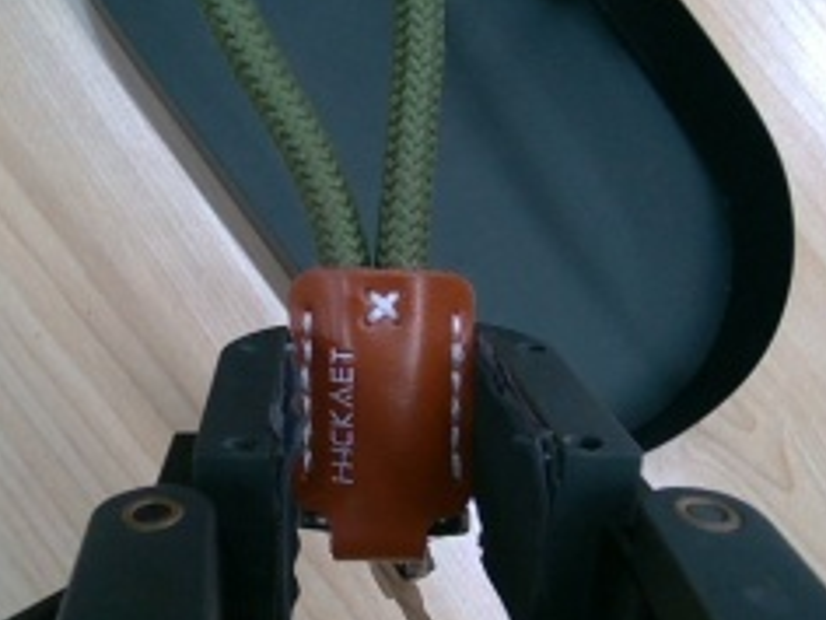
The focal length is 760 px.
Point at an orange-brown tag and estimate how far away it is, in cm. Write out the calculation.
Position in the image: (383, 320)
Edges: (383, 271), (383, 558)
Span in the image = 558 - 271 = 287 px
Actual span ≈ 3.7 cm
Distance = focal length × actual span / span in the image = 760 × 3.7 / 287 = 9.8 cm
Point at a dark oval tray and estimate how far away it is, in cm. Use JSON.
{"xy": [614, 211], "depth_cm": 27.0}
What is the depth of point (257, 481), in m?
0.075
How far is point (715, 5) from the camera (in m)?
0.281
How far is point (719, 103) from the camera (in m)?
0.256
